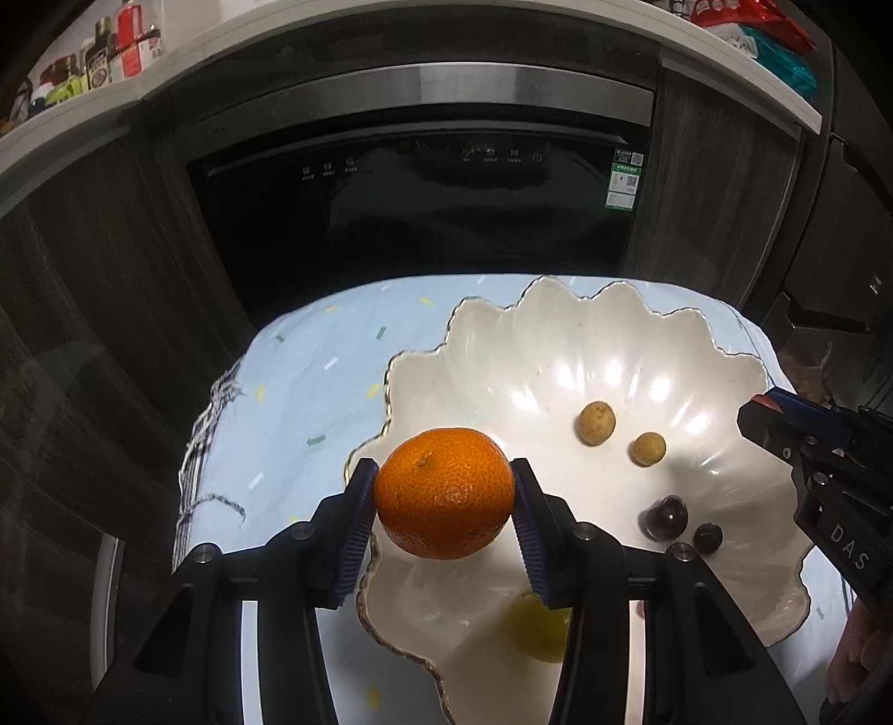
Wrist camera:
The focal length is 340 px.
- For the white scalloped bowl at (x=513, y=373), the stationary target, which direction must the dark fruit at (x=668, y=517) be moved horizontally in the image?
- left
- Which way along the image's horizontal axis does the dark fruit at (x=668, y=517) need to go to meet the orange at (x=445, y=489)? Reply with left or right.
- left
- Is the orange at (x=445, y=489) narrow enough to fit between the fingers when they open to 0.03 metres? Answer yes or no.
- no
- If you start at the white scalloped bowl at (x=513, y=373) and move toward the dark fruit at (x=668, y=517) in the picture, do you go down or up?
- down
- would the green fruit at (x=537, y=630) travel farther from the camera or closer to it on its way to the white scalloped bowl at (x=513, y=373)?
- farther
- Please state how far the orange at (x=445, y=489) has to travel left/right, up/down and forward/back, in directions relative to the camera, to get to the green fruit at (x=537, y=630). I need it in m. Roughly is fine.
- right by 0.04 metres, down by 0.08 metres and forward by 0.02 metres
